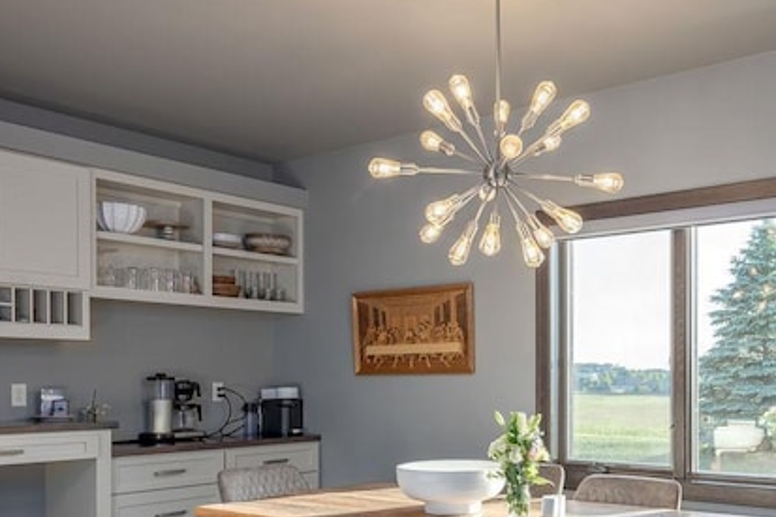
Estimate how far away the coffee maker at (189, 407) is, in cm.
486.7
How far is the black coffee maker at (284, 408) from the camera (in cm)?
521.5
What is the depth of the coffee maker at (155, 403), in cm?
466.4
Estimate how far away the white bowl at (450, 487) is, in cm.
283.4
